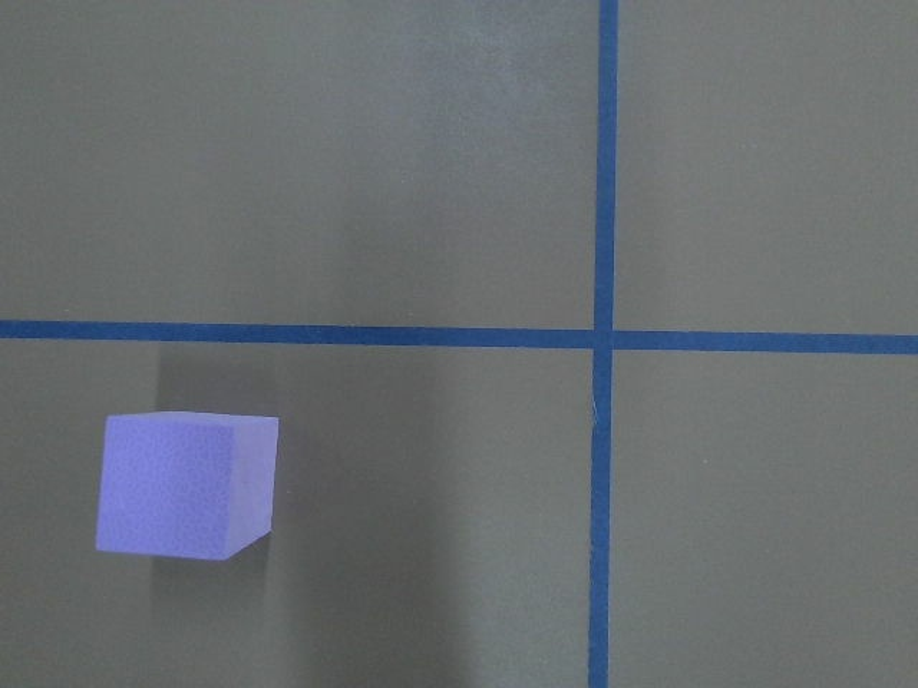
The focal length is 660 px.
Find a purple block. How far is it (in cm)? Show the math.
Position in the image: (187, 490)
Opposite edges: (102, 478), (272, 490)
Size in the image = √((272 − 102)² + (490 − 478)²) = 170 px
Real size ≈ 8.0 cm
Distance from the camera = focal length × real size / size in the image = 660 × 8.0 / 170 = 31.1 cm
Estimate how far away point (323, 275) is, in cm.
35.9
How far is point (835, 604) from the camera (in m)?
0.341
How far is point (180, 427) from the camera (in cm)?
29.8
